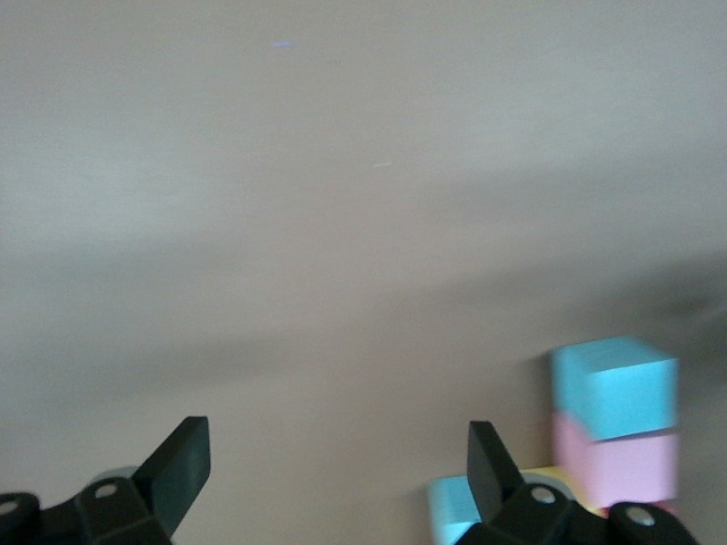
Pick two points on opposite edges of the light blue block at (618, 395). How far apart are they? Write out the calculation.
Physical size ≈ 8.2 cm
Opposite edges: (608, 338), (625, 435)
Size in pixels = √((625 − 608)² + (435 − 338)²) = 98 px
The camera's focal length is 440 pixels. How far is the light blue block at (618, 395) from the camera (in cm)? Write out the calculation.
Distance from the camera = focal length × physical size / size in pixels = 440 × 8.2 / 98 = 36.8 cm
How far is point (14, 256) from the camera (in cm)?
34.9
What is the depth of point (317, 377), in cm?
38.4
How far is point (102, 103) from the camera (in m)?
0.330
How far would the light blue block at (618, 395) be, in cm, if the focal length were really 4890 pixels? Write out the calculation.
Distance from the camera = focal length × physical size / size in pixels = 4890 × 8.2 / 98 = 409.2 cm
